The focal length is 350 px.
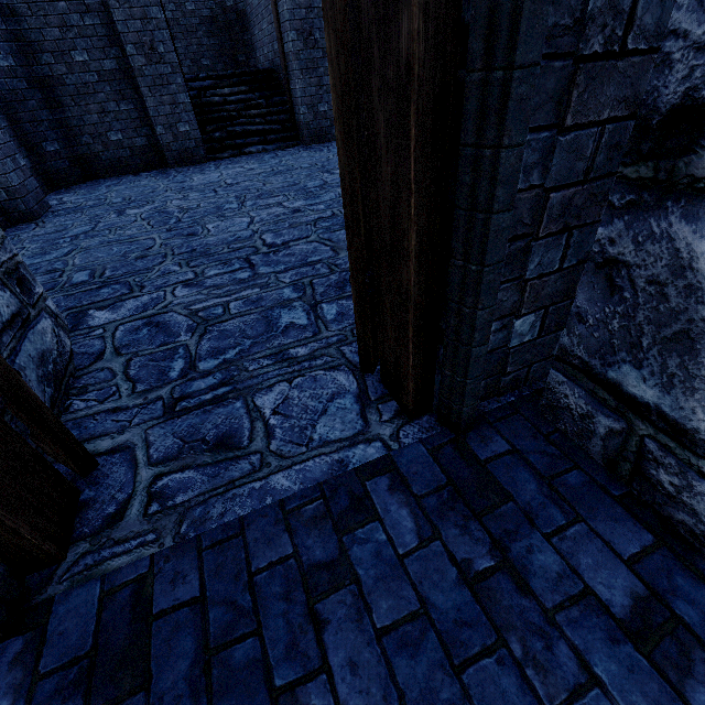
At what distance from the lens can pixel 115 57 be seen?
7895 mm

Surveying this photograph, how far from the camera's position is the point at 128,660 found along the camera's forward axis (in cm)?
122

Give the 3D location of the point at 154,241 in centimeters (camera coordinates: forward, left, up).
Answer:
(469, 263, 147)

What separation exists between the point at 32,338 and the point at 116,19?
917 cm

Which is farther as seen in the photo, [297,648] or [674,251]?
[297,648]

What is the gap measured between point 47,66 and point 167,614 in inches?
439

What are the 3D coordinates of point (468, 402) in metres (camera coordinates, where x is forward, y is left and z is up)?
(1.68, -0.55, -0.24)

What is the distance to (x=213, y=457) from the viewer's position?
1.86 meters

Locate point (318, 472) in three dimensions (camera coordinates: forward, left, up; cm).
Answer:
(173, 17, -59)

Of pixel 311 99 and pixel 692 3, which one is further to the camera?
pixel 311 99

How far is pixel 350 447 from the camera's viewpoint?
5.99 feet

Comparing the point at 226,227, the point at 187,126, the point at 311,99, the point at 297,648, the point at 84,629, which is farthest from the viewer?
the point at 311,99

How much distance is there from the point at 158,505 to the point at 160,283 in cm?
265

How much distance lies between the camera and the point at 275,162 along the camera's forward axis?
845 cm

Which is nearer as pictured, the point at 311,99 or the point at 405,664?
the point at 405,664

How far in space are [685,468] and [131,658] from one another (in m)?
2.09

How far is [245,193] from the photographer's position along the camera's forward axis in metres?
6.32

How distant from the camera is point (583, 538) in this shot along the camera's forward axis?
1.39 metres

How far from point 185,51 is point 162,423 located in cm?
1658

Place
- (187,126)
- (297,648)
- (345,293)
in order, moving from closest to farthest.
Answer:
1. (297,648)
2. (345,293)
3. (187,126)

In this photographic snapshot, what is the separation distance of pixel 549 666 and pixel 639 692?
244mm

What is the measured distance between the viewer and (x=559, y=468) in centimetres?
163

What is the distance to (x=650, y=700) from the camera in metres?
1.04
